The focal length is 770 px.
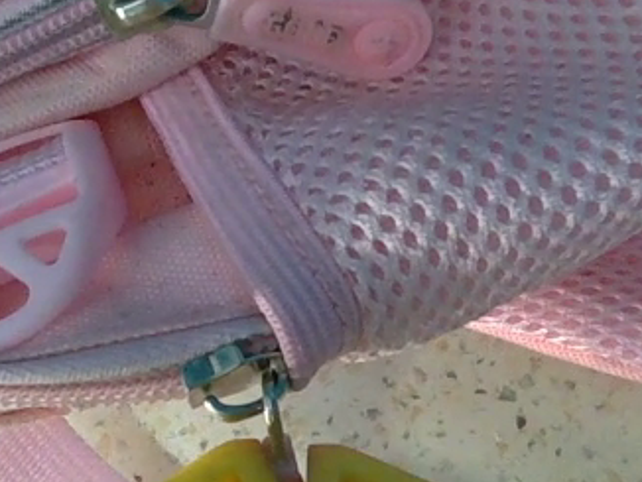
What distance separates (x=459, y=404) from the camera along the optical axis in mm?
157

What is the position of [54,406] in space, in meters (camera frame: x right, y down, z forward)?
(-0.033, 0.020, 0.095)

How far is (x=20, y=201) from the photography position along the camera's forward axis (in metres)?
0.097

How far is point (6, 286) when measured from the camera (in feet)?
0.317

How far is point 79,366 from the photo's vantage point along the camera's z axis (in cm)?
9.2

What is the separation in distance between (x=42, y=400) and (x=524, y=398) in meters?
0.097

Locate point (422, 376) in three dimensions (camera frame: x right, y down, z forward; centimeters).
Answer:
(2.0, 2.7, 15.8)

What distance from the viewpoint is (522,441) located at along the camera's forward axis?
15.4cm

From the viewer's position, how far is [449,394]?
157 mm

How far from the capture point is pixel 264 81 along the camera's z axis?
0.110 meters

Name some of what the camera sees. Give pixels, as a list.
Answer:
- zip slider (235, 372)

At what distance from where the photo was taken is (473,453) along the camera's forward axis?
155mm
